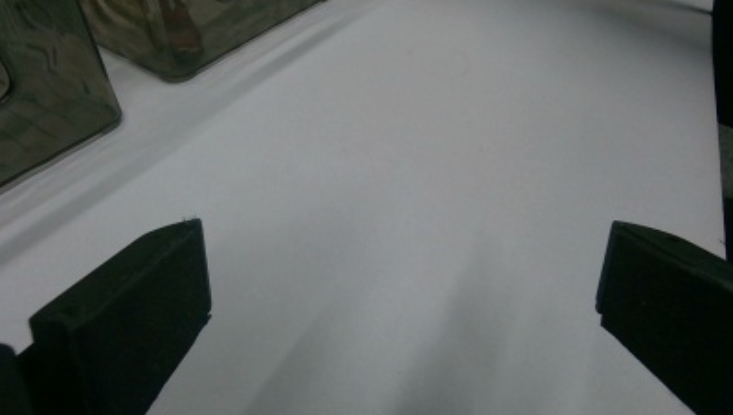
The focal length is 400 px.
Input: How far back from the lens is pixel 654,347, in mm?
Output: around 72mm
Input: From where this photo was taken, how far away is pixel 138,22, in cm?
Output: around 19cm
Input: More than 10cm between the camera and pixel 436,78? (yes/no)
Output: yes
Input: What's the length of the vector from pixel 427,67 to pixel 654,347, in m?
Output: around 0.22m
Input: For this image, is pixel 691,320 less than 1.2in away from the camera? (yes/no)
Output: no
